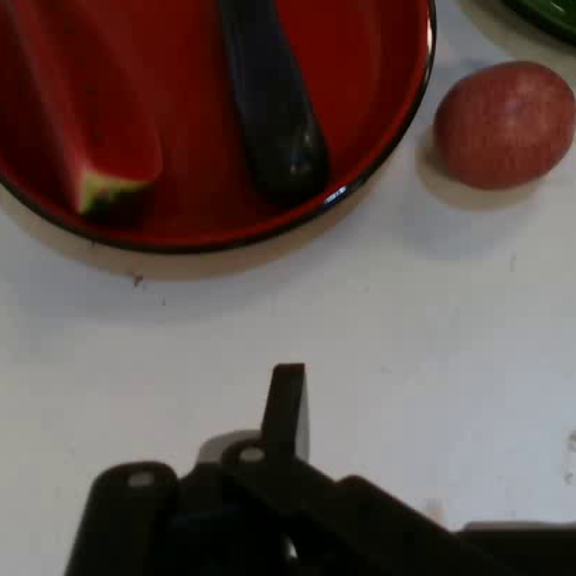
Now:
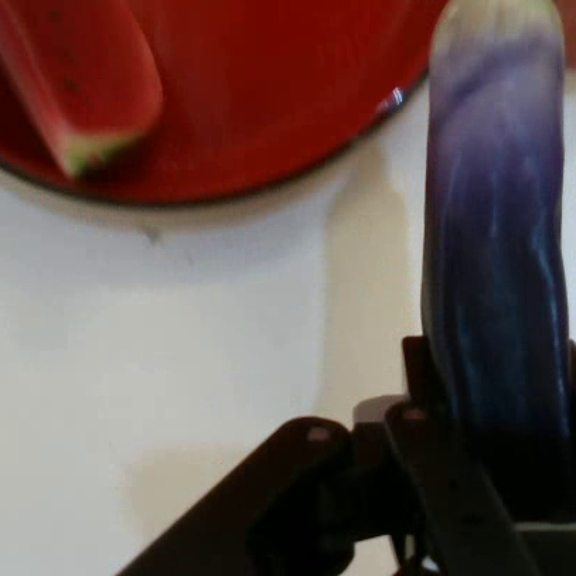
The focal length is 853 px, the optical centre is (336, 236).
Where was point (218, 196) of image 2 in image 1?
[194, 245]
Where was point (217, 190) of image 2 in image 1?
[194, 240]
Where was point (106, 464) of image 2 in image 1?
[65, 461]
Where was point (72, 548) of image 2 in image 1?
[23, 529]
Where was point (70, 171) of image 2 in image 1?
[82, 208]
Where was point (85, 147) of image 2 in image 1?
[99, 186]
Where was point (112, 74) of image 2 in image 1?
[128, 142]
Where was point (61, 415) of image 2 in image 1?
[35, 416]
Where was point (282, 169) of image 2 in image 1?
[247, 231]
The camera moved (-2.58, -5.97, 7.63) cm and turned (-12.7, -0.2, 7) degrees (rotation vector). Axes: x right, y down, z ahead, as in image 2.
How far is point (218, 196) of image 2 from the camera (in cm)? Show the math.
Same point in image 1: (194, 245)
Lens distortion: small
Corrected for the turn = (194, 245) rotated by (12.7, 0.2, -7) degrees = (185, 71)
Disparity in y = 71 - 196 = -125 px
Pixels from centre = 71 - 236 = -165 px
Depth = (focal length * move down - pixels from centre * move ahead) / disparity = (853 * (-5.97) - (-165) * 7.63) / (-125) = (-5092.41 - (-1258.95)) / (-125) = -3833.46 / (-125) = 30.7 cm
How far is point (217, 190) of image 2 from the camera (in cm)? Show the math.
Same point in image 1: (194, 240)
Lens distortion: small
Corrected for the turn = (194, 240) rotated by (12.7, 0.2, -7) degrees = (184, 66)
Disparity in y = 66 - 190 = -124 px
Pixels from centre = 66 - 236 = -170 px
Depth = (focal length * move down - pixels from centre * move ahead) / disparity = (853 * (-5.97) - (-170) * 7.63) / (-124) = (-5092.41 - (-1297.1)) / (-124) = -3795.31 / (-124) = 30.6 cm
